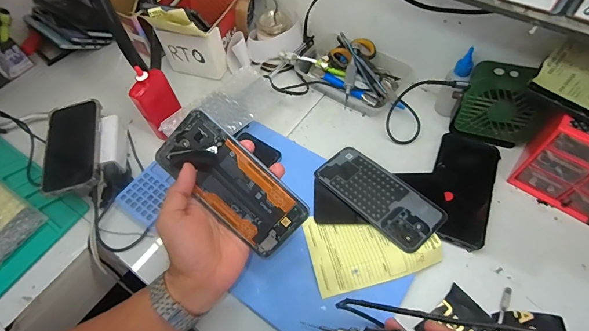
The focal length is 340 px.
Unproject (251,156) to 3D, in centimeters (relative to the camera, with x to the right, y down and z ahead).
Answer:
(-4.7, -1.0, 37.0)

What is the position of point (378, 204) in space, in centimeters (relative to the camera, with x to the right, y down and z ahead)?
(10.8, 5.0, 44.6)

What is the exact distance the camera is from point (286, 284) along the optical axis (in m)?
0.412

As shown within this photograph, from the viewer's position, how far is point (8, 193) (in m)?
0.481

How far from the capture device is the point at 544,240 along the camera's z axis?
436 mm

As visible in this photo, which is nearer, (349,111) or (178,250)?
(178,250)

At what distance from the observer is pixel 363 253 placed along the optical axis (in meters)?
0.415

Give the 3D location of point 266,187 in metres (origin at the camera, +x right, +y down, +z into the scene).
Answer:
(-0.030, 0.024, 0.372)

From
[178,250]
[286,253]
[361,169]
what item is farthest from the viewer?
[361,169]

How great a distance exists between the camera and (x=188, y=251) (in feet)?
1.077

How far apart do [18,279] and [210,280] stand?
11.40 inches

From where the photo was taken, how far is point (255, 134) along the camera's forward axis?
1.733 ft

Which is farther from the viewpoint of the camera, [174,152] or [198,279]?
[174,152]

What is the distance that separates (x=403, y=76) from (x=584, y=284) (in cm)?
35.5

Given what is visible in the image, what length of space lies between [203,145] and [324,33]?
344mm

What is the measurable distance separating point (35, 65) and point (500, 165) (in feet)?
2.722

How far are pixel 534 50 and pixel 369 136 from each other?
22.9 cm

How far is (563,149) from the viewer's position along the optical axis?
41.1 centimetres

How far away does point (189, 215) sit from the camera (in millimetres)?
352

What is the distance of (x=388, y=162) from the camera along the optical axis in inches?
19.33

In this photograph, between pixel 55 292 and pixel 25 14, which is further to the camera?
pixel 25 14

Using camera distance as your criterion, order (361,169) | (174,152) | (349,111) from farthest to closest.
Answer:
(349,111)
(361,169)
(174,152)

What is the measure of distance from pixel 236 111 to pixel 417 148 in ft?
0.891
